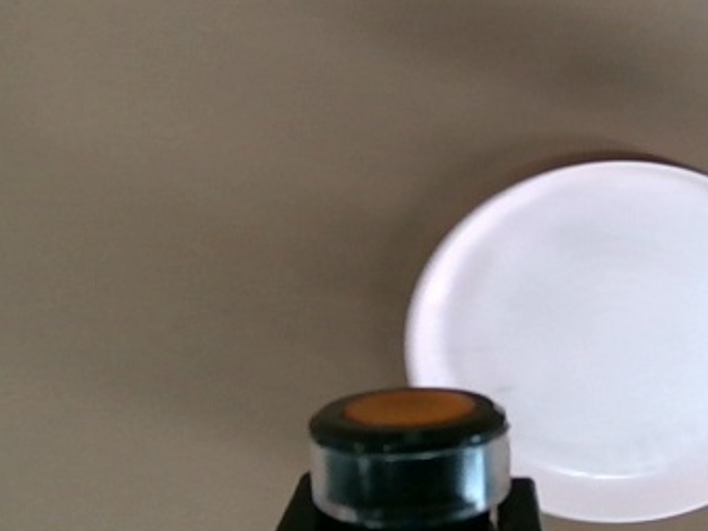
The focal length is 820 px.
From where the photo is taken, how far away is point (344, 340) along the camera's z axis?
15.80 inches

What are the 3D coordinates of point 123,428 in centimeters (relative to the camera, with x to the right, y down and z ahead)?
(-11.8, 8.5, 45.3)

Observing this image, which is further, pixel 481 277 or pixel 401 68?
pixel 481 277

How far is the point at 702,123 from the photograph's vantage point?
0.32 meters

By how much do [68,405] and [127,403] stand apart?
0.03 m

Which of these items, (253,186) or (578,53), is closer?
(578,53)

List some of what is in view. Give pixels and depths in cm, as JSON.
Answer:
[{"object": "orange switch", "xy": [407, 449], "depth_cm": 13.4}, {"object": "pink plate", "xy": [641, 331], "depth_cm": 36.2}]

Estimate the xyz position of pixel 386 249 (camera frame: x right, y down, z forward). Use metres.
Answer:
(0.016, -0.007, 0.376)

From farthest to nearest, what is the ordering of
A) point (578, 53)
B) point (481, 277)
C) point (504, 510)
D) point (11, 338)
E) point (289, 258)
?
1. point (11, 338)
2. point (289, 258)
3. point (481, 277)
4. point (578, 53)
5. point (504, 510)

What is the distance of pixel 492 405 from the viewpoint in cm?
15.0

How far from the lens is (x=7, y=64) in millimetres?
379

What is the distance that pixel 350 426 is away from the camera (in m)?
0.14

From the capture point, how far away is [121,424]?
452mm

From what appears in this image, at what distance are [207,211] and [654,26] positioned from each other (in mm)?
214

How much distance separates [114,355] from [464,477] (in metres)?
0.33

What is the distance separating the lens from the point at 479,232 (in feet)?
1.15

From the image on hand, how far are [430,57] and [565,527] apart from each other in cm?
25.2

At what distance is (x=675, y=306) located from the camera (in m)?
0.35
